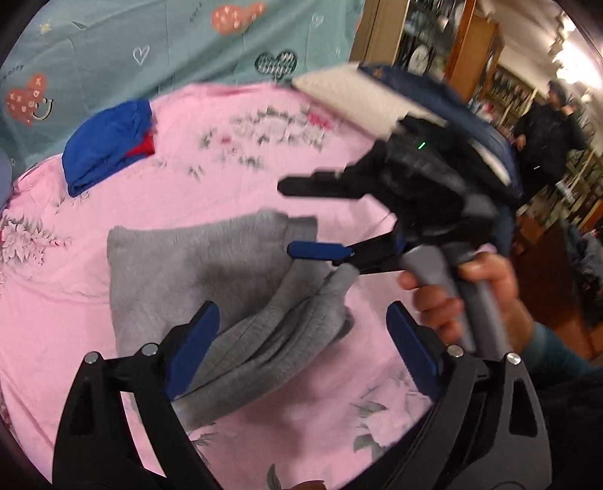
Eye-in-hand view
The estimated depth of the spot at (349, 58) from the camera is 71 cm.
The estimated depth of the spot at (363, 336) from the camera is 24 cm.
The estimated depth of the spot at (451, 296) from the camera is 13 cm.
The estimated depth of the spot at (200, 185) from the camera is 34 cm.
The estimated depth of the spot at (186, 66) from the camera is 41 cm.
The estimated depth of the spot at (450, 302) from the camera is 13 cm.
